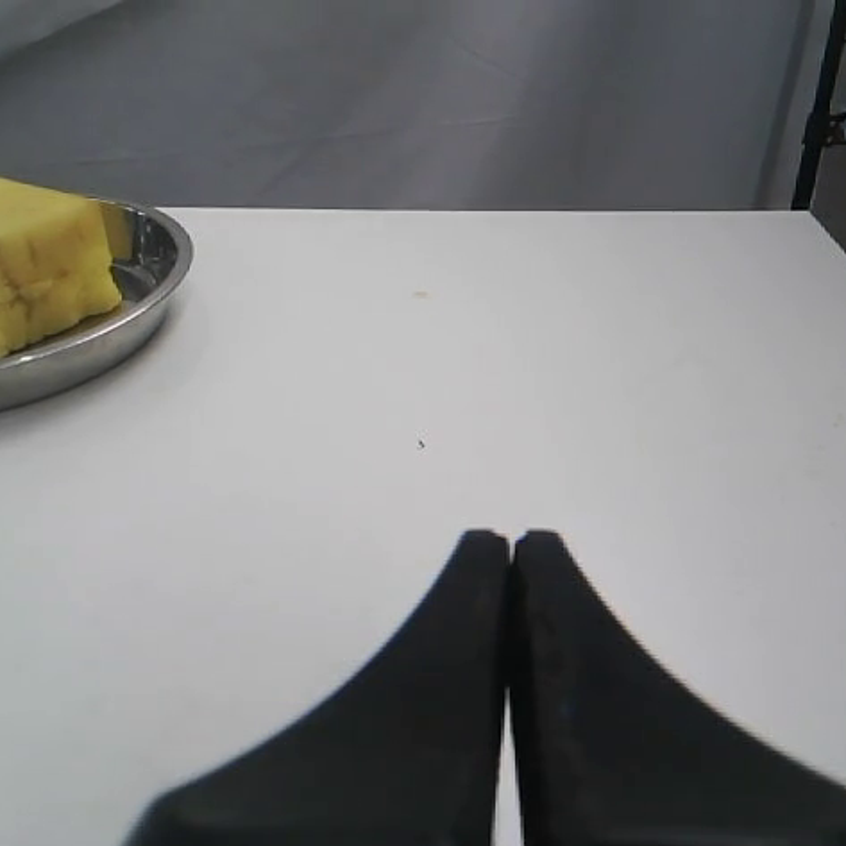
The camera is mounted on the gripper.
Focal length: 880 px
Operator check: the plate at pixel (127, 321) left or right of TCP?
left

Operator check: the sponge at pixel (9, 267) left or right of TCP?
left

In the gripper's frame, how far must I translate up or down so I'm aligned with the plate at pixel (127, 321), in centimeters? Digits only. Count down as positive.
4.8

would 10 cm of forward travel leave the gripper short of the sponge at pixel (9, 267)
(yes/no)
yes

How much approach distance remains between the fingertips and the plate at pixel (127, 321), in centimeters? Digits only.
33.5

